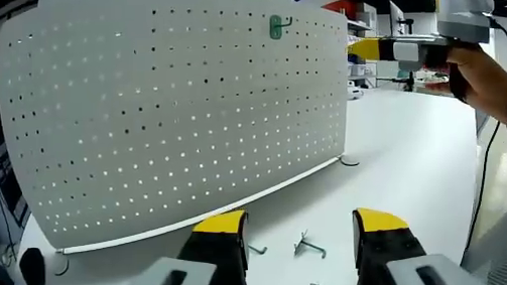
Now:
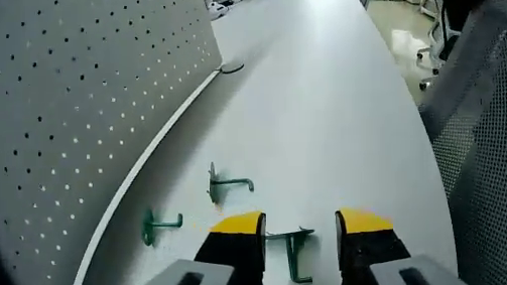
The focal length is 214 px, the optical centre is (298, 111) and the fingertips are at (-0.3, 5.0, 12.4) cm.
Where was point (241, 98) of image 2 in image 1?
[347, 188]
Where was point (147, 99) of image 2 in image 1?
[278, 160]
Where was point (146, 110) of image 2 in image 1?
[274, 167]
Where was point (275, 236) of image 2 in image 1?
out of view
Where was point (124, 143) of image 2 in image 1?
[247, 181]
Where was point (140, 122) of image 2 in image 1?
[266, 173]
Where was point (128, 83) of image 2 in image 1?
[270, 143]
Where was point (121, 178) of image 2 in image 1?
[229, 202]
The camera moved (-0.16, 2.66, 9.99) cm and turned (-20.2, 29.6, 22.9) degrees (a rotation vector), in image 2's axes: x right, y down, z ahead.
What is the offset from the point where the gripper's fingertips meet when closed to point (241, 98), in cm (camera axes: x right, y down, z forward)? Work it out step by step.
Match in image 1: (347, 188)
Lens distortion: too large to triangulate
Depth ≈ 33.7 cm
Right of the camera ≈ -9.2 cm
Down from the camera ≈ -2.2 cm
Offset = (right, down, depth) - fingertips = (-9.2, -2.2, 33.7) - (-0.3, 5.0, 12.4) = (-8.9, -7.2, 21.3) cm
Between the fingers? no
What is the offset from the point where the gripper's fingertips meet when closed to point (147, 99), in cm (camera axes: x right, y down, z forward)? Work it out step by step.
Match in image 1: (278, 160)
Lens distortion: too large to triangulate
Depth ≈ 25.9 cm
Right of the camera ≈ -22.4 cm
Down from the camera ≈ -1.9 cm
Offset = (right, down, depth) - fingertips = (-22.4, -1.9, 25.9) - (-0.3, 5.0, 12.4) = (-22.1, -6.9, 13.5) cm
Between the fingers? no
